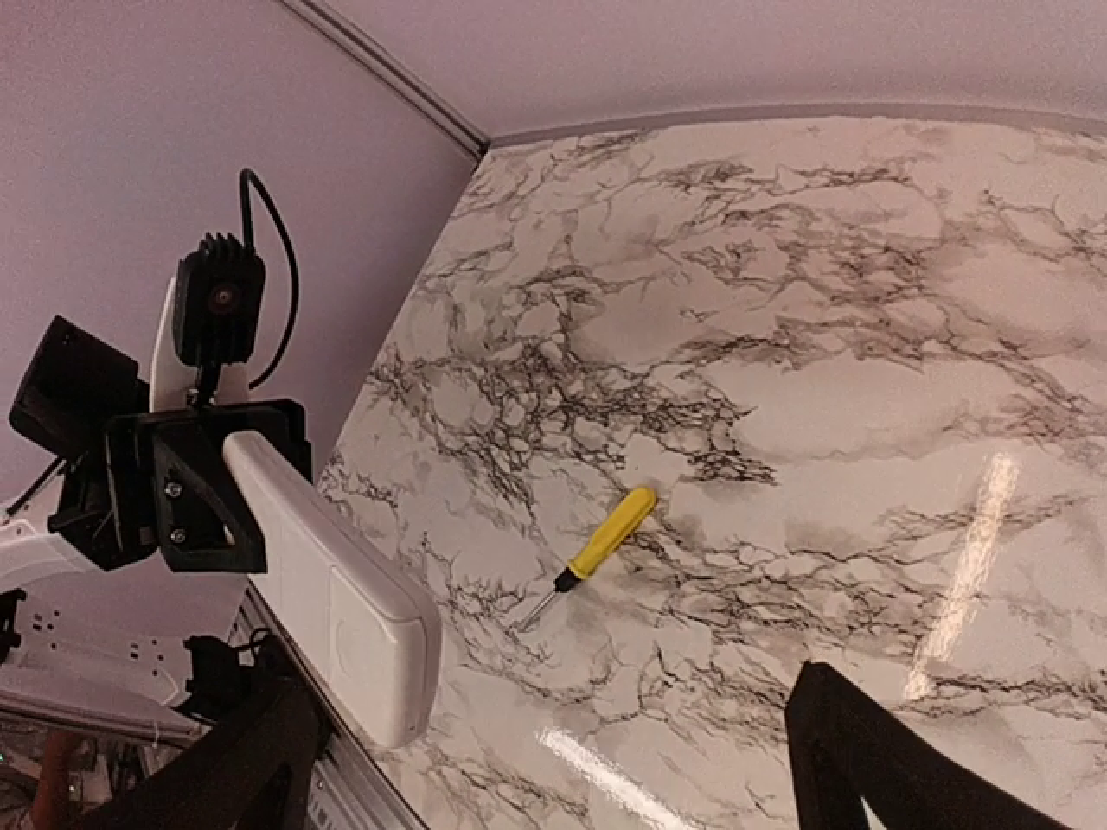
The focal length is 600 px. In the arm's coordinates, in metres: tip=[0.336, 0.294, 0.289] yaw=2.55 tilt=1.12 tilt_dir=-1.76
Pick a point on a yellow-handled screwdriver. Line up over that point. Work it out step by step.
Yellow-handled screwdriver: at (640, 500)
Going straight down, the gripper lands at: (852, 685)
Offset right in the image ≈ -0.123 m
Offset up in the image ≈ 0.145 m
Image right, in the arm's axes = (cos(yaw), sin(yaw)) = (cos(2.55), sin(2.55)) = (-0.830, 0.558)
Image up, in the arm's axes = (-sin(yaw), cos(yaw)) = (-0.558, -0.830)
Move = offset right · image right + offset up · image up = -0.123 · (-0.830, 0.558) + 0.145 · (-0.558, -0.830) = (0.021, -0.189) m
Goal = tip + move = (0.336, 0.294) + (0.021, -0.189) = (0.357, 0.105) m
Distance to move = √(0.021² + (-0.189)²) = 0.190 m
Lined up before moving (within 0.02 m)? 0.190 ≥ 0.02, so no
